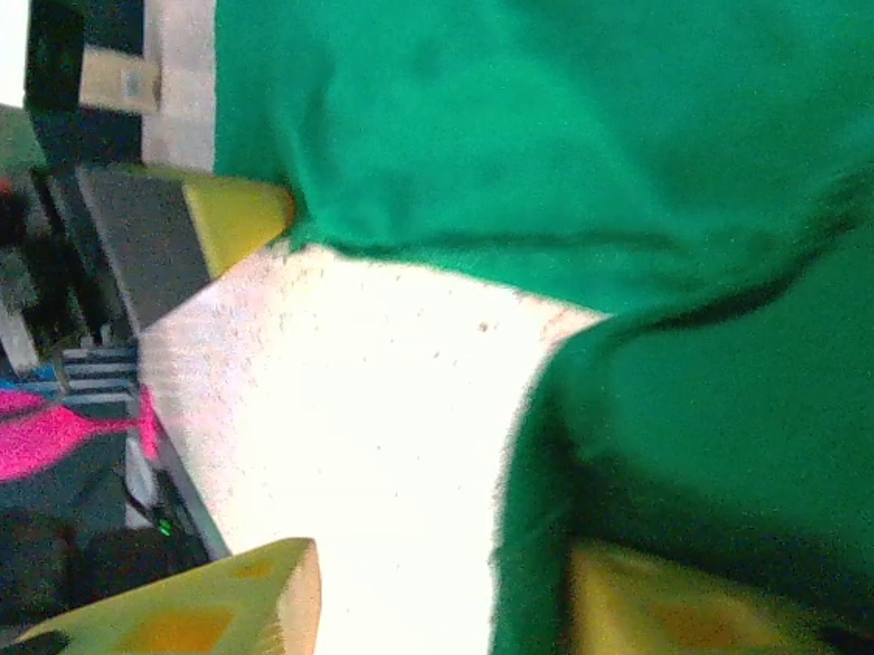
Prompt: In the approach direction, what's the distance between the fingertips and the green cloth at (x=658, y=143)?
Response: Still 1.3 inches.

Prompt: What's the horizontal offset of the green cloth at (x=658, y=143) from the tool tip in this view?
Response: Something like 1.4 inches to the right.

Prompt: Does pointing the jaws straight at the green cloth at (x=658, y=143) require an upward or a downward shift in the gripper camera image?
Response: I'd say up.

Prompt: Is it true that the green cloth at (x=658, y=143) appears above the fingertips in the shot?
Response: Yes.

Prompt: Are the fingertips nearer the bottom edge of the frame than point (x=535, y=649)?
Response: No.

